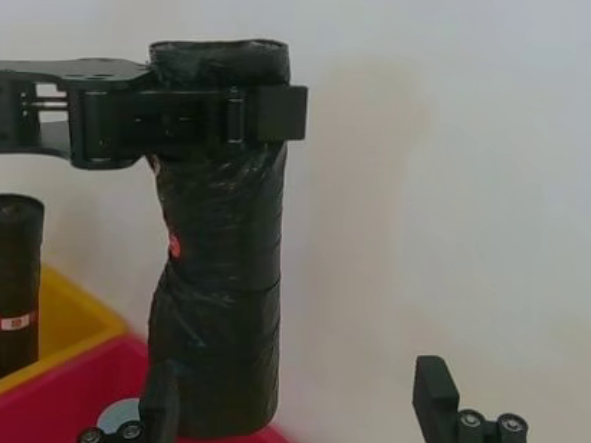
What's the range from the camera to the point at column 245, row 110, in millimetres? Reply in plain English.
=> The scene depth at the point at column 245, row 110 is 177 mm.
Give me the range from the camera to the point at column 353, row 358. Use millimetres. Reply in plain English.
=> The depth of the point at column 353, row 358 is 355 mm.
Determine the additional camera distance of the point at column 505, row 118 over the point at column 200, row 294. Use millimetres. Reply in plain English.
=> Depth-wise, the point at column 505, row 118 exceeds the point at column 200, row 294 by 68 mm.
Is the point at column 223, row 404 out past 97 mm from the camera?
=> Yes
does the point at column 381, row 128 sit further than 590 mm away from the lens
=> No
